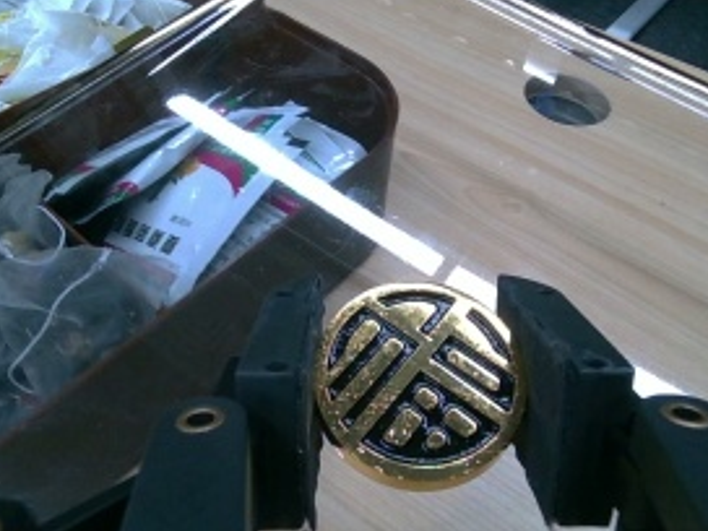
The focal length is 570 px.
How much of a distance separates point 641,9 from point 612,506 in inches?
72.64

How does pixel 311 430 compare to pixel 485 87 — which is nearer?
pixel 311 430

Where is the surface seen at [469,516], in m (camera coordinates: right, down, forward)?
(0.039, 0.084, 0.187)

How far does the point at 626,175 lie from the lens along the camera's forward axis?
0.950ft

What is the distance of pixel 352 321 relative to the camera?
3.76 inches

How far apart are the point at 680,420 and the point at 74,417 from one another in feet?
0.47

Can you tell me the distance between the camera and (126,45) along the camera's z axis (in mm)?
262

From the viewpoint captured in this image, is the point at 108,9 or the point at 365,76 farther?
the point at 108,9

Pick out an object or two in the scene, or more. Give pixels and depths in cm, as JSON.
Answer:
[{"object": "box wall", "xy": [376, 92], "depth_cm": 22.7}, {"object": "lid", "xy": [659, 204], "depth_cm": 27.8}]

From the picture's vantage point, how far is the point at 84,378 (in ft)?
0.48

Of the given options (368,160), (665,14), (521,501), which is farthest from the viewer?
(665,14)

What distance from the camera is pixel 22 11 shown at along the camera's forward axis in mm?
252

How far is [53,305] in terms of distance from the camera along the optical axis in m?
0.17

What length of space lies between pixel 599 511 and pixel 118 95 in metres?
0.25

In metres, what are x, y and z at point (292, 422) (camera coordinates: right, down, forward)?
(-0.008, 0.020, 0.071)

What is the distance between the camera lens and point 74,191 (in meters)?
0.20

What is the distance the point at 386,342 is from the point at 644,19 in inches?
70.37

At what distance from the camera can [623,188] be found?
11.15 inches
